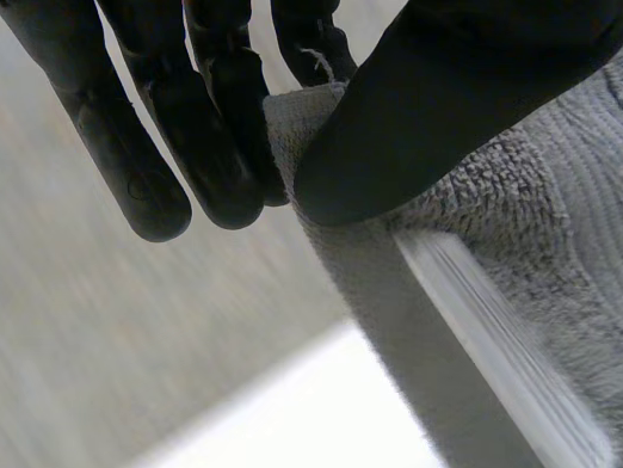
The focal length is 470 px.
Distance of the spot at (18, 219) from the lens?
A) 51.6 cm B) 28.4 cm
=> A) 51.6 cm
Guess how far the spot at (327, 313) is from the lens.
A) 65.8 cm B) 117.2 cm
=> A) 65.8 cm
What's the z-distance of the spot at (368, 388) from the camera?
A) 50.3 cm B) 315.7 cm C) 171.1 cm D) 92.7 cm
=> A) 50.3 cm
The spot at (103, 326) is how far from the camera?
A) 185.7 cm B) 101.2 cm C) 55.1 cm
=> C) 55.1 cm
Is the spot at (25, 407) less than 30 cm from the camera?
A) No B) Yes
=> A) No
Estimate the camera's range to the spot at (235, 262).
A) 8.1 cm B) 31.1 cm C) 61.0 cm D) 15.9 cm
=> C) 61.0 cm
What's the length of the vector from the spot at (327, 313) to the spot at (235, 262)?
A) 10.7 cm B) 15.0 cm
=> B) 15.0 cm
